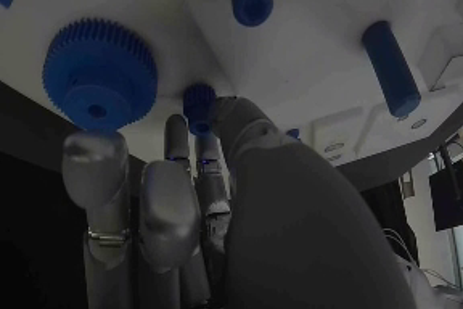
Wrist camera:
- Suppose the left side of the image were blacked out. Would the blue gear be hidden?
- Yes
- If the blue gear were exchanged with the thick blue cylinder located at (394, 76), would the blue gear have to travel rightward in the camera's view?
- Yes
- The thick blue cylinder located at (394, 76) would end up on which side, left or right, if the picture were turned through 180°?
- Left
